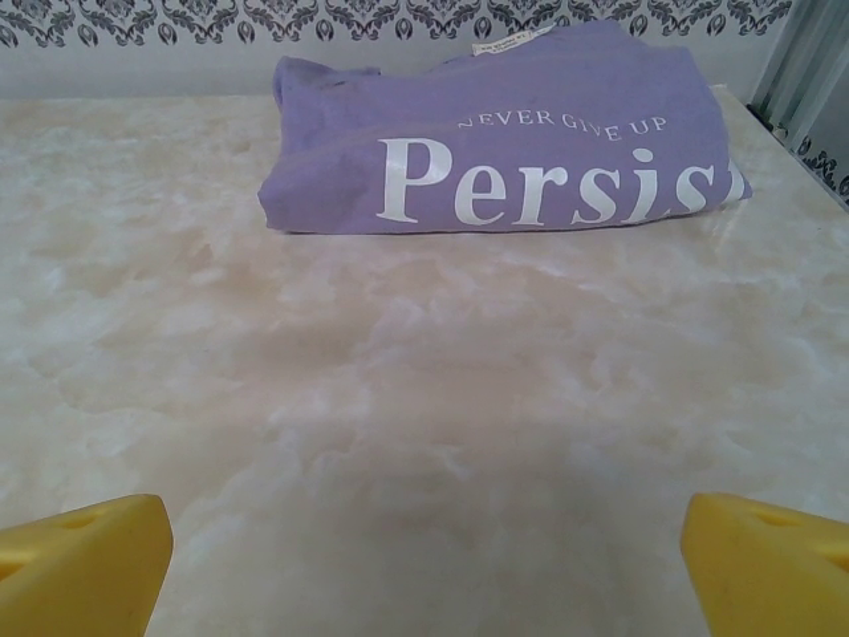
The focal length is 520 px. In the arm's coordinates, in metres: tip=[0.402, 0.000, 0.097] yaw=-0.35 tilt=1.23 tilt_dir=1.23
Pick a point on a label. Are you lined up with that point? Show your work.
Label: at (514, 40)
Where the gripper would land if it went straight down: below the picture
Offset right in the picture ≈ 0.060 m
Offset up in the picture ≈ 0.328 m
Picture right, in the arm's axes = (cos(yaw), sin(yaw)) = (cos(-0.35), sin(-0.35)) = (0.939, -0.343)
Picture up, in the arm's axes = (-sin(yaw), cos(yaw)) = (0.343, 0.939)
Move = offset right × picture right + offset up × picture up = 0.060 × (0.939, -0.343) + 0.328 × (0.343, 0.939) = (0.169, 0.287) m
New position = tip + move = (0.402, 0.000) + (0.169, 0.287) = (0.571, 0.287) m
Length of the move = √(0.169² + 0.287²) = 0.333 m
Lined up (within 0.02 m)? 0.333 ≥ 0.02, so no
